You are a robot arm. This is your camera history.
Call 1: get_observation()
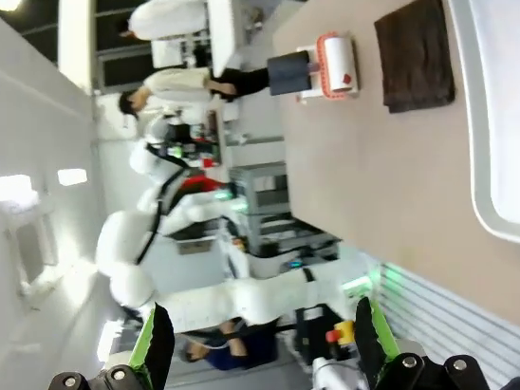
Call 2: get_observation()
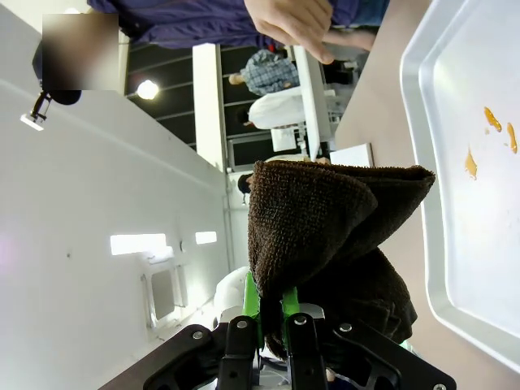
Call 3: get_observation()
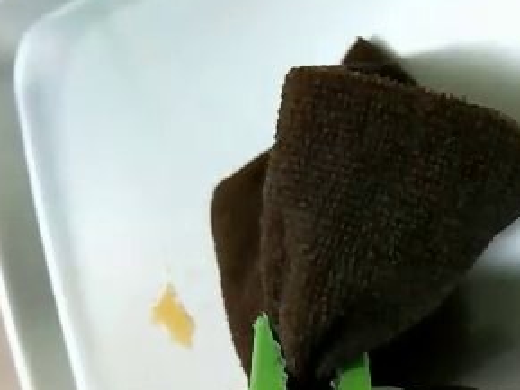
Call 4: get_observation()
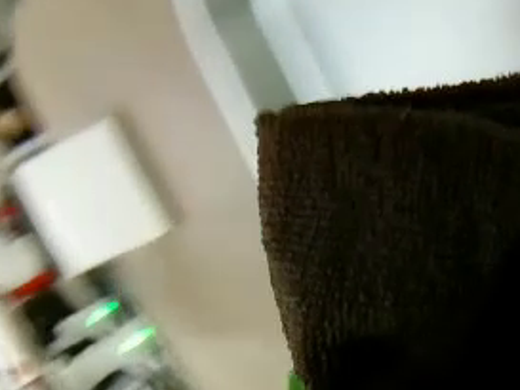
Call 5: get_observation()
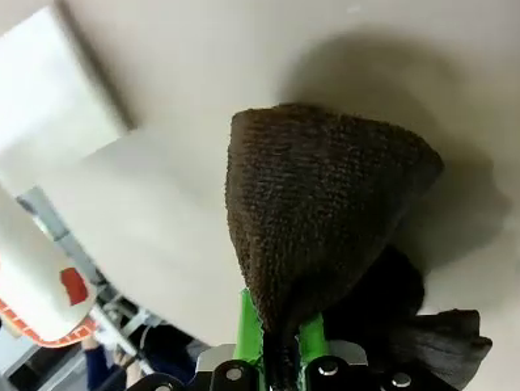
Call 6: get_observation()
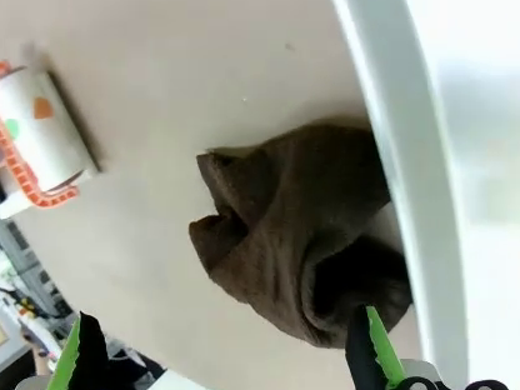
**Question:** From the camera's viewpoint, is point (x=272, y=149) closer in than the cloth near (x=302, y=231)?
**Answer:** Nope.

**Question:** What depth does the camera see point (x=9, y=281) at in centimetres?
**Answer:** Roughly 188.1 centimetres.

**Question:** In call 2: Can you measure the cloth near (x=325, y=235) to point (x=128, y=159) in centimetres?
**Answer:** I'd say 305.8 centimetres.

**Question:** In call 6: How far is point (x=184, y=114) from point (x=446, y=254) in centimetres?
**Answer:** Close to 17.7 centimetres.

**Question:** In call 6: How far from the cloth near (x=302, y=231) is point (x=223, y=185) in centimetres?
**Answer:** 7.9 centimetres

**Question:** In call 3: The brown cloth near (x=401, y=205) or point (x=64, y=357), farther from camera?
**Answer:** Point (x=64, y=357).

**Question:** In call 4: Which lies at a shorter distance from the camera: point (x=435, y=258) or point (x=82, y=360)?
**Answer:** Should be point (x=435, y=258).

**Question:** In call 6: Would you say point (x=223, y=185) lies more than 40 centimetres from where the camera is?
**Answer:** Nope.

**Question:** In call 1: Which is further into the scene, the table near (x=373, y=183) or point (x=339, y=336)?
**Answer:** It's point (x=339, y=336).

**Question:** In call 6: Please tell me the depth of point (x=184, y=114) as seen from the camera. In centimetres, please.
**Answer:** Maybe 28.3 centimetres.

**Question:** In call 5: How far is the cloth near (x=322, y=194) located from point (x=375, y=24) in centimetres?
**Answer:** I get 6.8 centimetres.

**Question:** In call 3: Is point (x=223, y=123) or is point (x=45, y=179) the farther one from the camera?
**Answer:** Point (x=45, y=179) sits farther back.

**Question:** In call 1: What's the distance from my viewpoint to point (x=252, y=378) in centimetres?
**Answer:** Around 396.2 centimetres.

